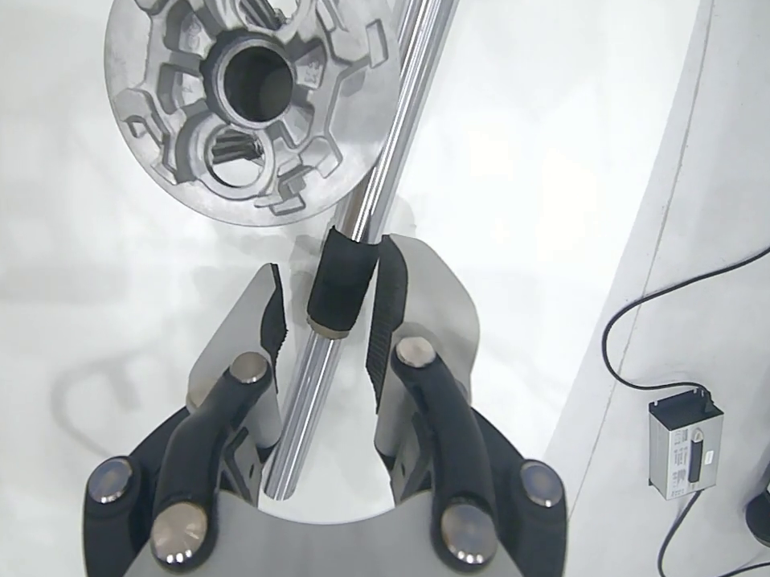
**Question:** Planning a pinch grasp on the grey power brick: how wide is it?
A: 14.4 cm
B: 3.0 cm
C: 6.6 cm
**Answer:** A

